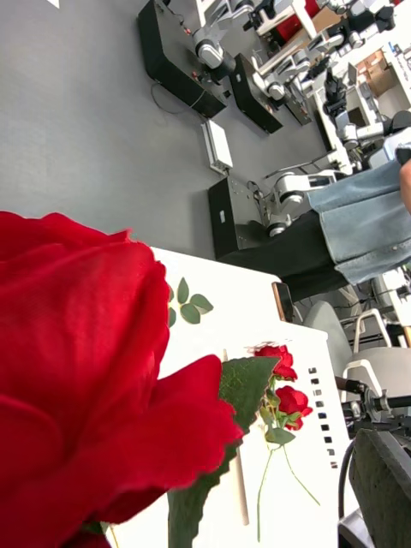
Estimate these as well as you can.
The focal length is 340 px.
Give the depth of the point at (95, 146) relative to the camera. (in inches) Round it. 67 inches
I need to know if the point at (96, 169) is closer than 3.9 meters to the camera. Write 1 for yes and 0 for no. 1
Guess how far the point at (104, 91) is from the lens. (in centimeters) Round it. 191 centimeters
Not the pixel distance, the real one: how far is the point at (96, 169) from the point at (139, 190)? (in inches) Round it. 11 inches
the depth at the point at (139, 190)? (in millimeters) 1840 millimeters
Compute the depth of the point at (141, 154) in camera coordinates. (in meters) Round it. 1.97 meters
